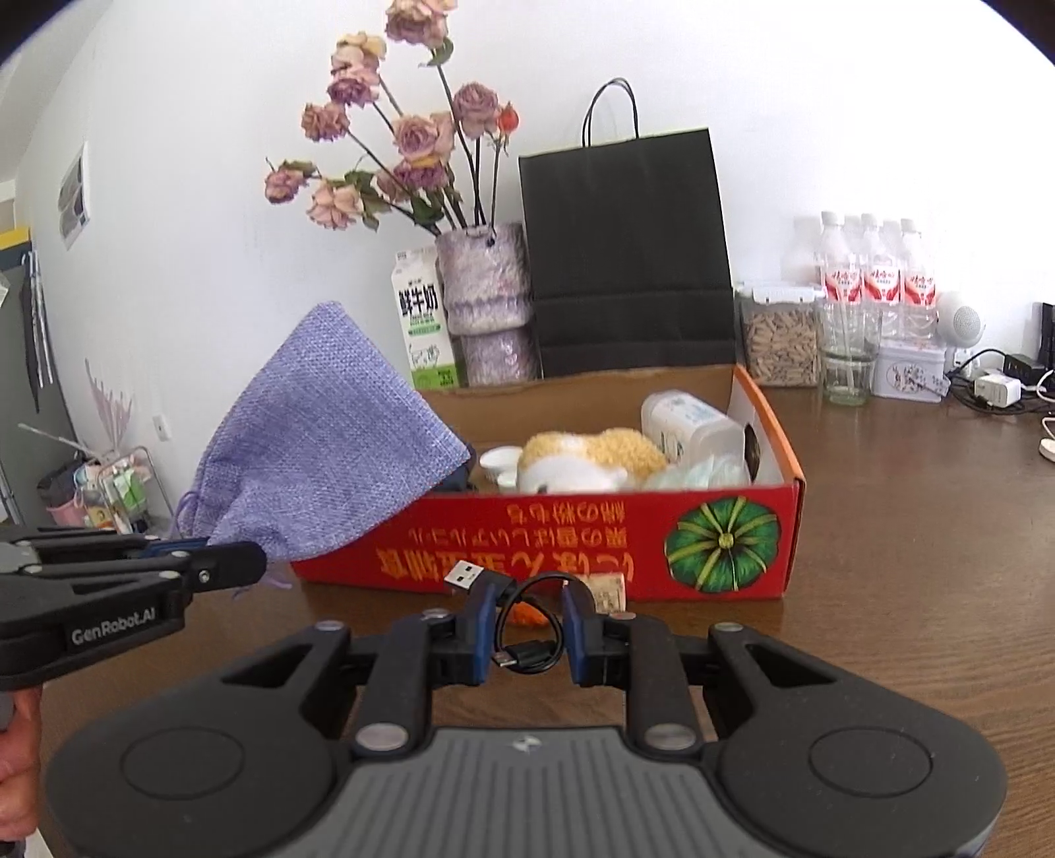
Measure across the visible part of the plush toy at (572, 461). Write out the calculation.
Physical span ~ 10.0 cm
Edge pixels: (517, 465), (664, 457)
Span in pixels = sqrt((664 - 517)**2 + (465 - 457)**2) = 147 px
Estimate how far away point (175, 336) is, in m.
1.07
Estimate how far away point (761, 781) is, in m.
0.04
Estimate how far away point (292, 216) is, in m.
0.80
